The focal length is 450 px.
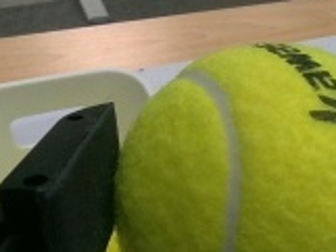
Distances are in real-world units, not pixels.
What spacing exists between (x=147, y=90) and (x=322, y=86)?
0.173m

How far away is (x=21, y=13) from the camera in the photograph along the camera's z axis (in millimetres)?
1687

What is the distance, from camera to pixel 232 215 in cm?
6.5

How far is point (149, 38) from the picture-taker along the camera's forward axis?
1.567 ft

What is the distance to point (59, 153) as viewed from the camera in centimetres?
8.4

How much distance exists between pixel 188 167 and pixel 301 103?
20mm

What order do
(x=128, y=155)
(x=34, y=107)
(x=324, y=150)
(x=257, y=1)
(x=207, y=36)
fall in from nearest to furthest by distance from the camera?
(x=324, y=150), (x=128, y=155), (x=34, y=107), (x=207, y=36), (x=257, y=1)

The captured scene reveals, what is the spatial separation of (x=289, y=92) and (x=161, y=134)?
0.022m

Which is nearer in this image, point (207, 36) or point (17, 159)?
point (17, 159)

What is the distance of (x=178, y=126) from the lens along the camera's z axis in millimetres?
73

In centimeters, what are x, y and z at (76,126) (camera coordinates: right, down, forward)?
(-1.8, 0.0, 9.5)

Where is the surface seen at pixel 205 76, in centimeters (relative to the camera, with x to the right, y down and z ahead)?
(0.6, -0.8, 7.7)

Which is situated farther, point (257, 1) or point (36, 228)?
point (257, 1)

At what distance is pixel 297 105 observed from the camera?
0.067 meters

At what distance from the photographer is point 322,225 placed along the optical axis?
0.203 ft

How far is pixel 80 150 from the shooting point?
8.4 centimetres

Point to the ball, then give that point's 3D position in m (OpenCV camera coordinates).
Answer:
(270, 198), at (0.015, 0.010, 0.063)
